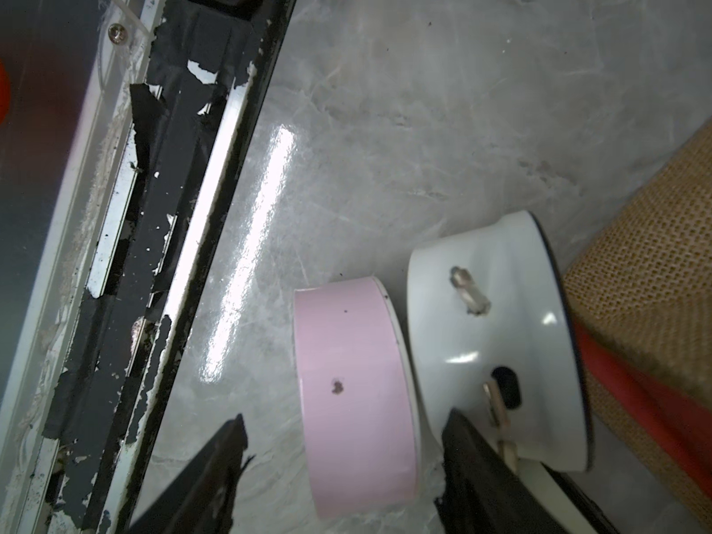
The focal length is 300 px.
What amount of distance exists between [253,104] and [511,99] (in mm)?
142

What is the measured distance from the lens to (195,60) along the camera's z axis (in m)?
0.16

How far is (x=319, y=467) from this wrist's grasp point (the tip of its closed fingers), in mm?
10

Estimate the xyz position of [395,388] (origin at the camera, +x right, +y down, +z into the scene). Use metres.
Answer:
(0.012, 0.035, 0.093)

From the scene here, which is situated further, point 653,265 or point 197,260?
point 197,260

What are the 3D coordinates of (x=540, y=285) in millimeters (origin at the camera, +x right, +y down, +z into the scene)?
(54, 5, 91)

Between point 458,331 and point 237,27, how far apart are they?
0.609ft

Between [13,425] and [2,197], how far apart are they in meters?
0.13

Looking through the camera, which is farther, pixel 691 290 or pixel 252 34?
pixel 252 34

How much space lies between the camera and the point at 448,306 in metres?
0.10

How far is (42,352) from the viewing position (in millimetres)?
170

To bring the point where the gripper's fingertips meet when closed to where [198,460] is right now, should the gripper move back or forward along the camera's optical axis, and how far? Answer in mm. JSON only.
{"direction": "back", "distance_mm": 22}

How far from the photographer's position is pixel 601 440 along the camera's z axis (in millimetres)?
179

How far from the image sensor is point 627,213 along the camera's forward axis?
0.16 meters

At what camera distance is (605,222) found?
0.17 meters

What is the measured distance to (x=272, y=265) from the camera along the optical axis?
17.2 cm

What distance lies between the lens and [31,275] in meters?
0.17

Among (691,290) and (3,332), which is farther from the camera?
(3,332)

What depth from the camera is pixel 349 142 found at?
168 mm

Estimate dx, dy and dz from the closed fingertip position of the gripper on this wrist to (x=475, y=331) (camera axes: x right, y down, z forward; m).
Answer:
(0.043, -0.031, 0.001)

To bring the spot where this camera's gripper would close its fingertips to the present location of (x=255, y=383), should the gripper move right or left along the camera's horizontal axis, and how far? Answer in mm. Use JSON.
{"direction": "left", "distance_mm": 55}

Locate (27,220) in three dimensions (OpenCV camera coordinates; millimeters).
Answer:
(-195, -26, 165)

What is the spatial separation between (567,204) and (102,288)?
27.3cm

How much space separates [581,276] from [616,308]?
2.1 centimetres

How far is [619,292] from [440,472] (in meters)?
0.13
